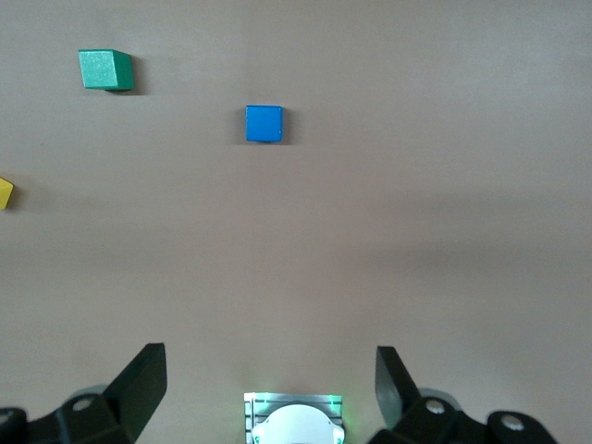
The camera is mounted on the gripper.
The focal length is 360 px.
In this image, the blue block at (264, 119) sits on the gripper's left.
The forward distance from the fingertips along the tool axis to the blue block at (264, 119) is 0.369 metres.
